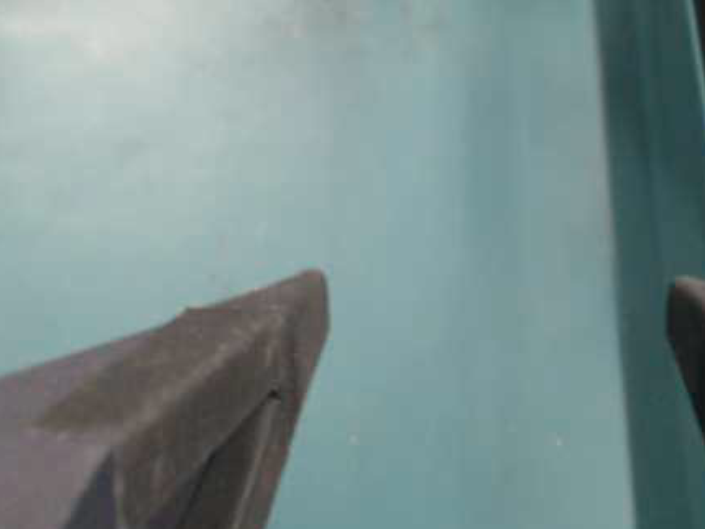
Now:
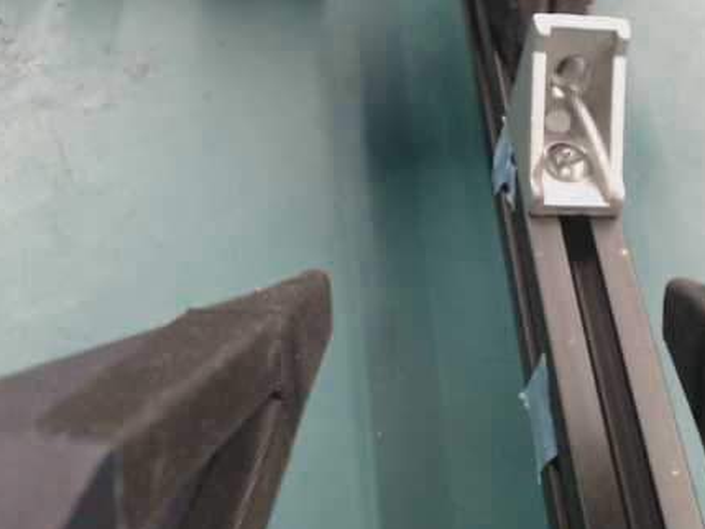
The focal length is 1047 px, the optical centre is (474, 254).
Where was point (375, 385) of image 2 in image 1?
[620, 290]
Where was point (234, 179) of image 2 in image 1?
[507, 122]
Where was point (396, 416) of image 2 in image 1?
[636, 315]
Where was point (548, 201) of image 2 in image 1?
out of view
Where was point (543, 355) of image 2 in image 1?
out of view
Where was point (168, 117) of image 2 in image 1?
[454, 68]
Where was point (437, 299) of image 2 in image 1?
[665, 227]
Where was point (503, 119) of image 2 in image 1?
out of view
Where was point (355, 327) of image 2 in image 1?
[604, 245]
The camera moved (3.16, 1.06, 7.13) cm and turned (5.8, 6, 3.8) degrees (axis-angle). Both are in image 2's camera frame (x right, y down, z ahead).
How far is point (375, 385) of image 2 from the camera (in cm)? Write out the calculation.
Same point in image 1: (620, 290)
Lens distortion: small
With the camera's turn undone = (620, 290) rotated by (-5.8, -6, -3.8) degrees = (516, 390)
Shift in x = 516 - 375 = 141 px
Pixels from centre = 516 - 474 = 42 px
Depth = (focal length × move right - pixels from centre × move ahead) / shift = (1047 × 3.16 - 42 × 7.13) / 141 = (3308.52 - 299.46) / 141 = 3009.06 / 141 = 21.3 cm
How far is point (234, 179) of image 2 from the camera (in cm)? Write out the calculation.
Same point in image 1: (507, 122)
Lens distortion: small
With the camera's turn undone = (507, 122) rotated by (-5.8, -6, -3.8) degrees = (392, 230)
Shift in x = 392 - 234 = 158 px
Pixels from centre = 392 - 474 = -82 px
Depth = (focal length × move right - pixels from centre × move ahead) / shift = (1047 × 3.16 - (-82) × 7.13) / 158 = (3308.52 - (-584.66)) / 158 = 3893.18 / 158 = 24.6 cm
